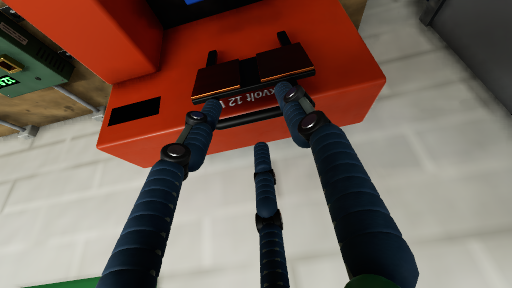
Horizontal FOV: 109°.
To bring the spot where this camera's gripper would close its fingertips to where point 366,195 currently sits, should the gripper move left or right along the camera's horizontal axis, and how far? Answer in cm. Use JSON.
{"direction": "right", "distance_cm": 3.4}

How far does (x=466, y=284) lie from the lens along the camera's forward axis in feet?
0.996

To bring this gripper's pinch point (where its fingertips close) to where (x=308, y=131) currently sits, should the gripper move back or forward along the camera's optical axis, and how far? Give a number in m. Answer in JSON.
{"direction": "back", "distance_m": 0.081}

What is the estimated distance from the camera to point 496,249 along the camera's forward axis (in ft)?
1.030

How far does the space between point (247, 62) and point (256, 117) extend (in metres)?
0.120

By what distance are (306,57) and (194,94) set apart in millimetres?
151

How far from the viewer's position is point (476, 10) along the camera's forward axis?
1.359 feet

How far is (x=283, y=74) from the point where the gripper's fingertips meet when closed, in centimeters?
9.4

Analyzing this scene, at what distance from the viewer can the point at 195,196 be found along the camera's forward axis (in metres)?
0.458

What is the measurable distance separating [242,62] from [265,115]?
12.6cm

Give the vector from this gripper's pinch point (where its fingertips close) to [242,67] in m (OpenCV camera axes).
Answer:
(-0.017, -0.091, 0.100)

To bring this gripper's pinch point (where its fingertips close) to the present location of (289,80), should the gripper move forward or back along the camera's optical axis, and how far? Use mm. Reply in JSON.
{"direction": "forward", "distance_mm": 57}

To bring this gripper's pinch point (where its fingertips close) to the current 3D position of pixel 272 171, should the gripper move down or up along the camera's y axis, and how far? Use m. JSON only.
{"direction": "down", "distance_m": 0.043}

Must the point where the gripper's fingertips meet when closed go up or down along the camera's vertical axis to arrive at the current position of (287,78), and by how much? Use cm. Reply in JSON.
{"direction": "up", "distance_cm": 6.1}

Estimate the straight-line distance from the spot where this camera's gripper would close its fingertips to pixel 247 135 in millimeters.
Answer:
179

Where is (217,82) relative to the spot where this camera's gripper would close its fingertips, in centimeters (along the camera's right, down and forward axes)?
(-4.8, -6.3, 8.1)

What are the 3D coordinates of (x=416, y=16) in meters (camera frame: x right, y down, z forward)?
(0.485, -0.385, 0.561)

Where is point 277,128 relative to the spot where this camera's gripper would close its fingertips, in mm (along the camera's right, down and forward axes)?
(42, -9, 171)

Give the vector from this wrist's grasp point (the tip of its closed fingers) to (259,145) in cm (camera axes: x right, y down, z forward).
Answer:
(0.6, 2.0, 2.1)

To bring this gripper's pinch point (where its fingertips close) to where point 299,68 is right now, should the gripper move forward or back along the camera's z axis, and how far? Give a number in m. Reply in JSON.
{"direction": "forward", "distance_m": 0.058}
